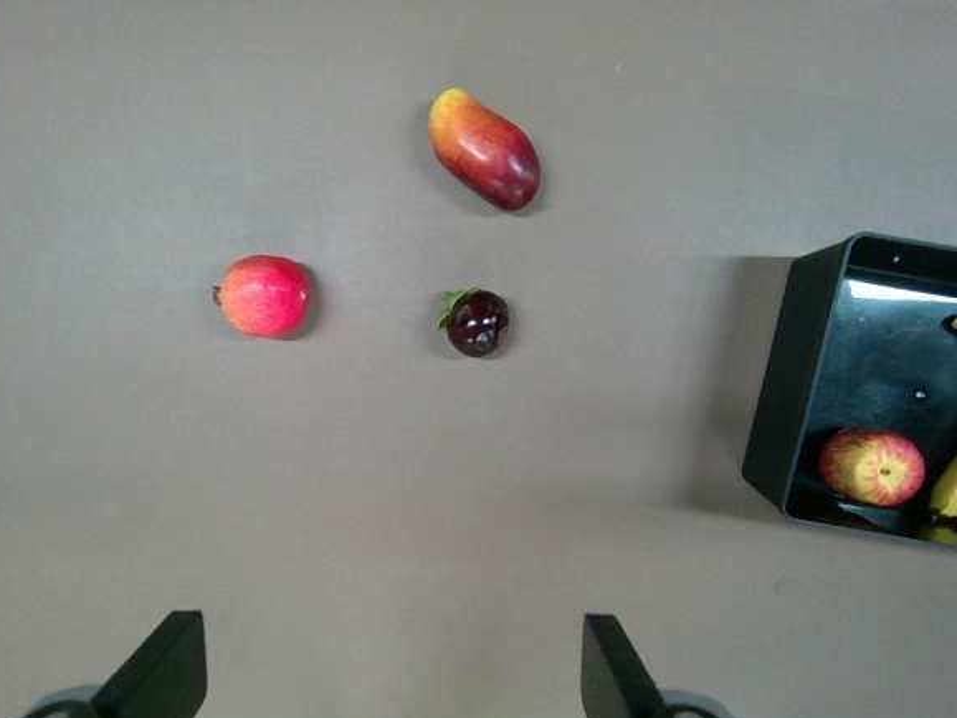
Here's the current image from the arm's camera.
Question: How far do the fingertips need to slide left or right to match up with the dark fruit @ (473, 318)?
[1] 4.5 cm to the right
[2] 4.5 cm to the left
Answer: 1

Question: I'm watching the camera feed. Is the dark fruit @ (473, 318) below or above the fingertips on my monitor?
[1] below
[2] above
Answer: 2

